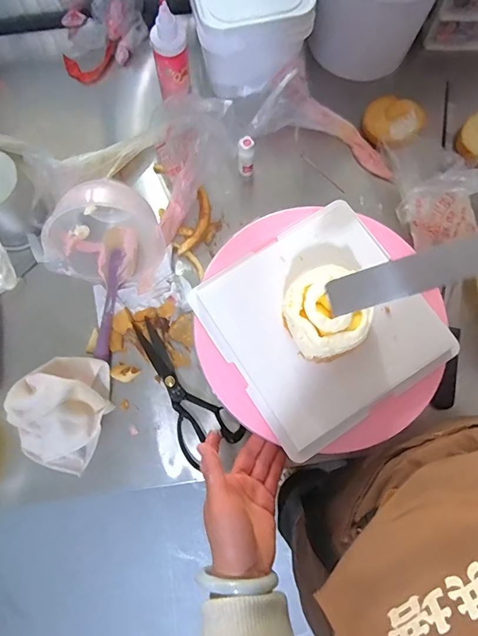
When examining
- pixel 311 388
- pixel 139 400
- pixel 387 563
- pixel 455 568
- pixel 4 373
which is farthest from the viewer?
pixel 4 373

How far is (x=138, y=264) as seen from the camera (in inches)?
25.70

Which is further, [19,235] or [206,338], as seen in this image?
[19,235]

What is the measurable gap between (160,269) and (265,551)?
404 millimetres

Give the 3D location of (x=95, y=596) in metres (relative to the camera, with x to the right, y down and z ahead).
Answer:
(-0.460, 0.891, 1.391)

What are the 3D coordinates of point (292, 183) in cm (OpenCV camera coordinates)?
(8.7, -22.0, 71.0)

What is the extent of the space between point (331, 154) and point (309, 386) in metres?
0.414

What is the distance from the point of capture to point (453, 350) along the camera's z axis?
19.51 inches

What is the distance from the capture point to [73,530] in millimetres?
1403

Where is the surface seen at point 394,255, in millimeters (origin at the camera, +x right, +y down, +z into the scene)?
(187, -75, 524)

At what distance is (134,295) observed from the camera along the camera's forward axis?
2.116 ft

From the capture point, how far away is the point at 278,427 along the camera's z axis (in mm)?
471

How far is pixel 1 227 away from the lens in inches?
25.14

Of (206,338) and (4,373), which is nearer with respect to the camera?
(206,338)

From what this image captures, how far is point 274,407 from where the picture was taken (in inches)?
18.68

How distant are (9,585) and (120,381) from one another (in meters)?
1.069

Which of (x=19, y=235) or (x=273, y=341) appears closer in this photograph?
(x=273, y=341)

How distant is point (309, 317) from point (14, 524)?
1.303 metres

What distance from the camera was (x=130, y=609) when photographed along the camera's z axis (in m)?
1.421

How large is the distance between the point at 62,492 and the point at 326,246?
1.535ft

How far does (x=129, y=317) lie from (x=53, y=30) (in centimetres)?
58.3

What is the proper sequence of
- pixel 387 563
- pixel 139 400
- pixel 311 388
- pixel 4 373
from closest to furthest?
pixel 387 563 → pixel 311 388 → pixel 139 400 → pixel 4 373

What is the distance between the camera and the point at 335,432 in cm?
47.5
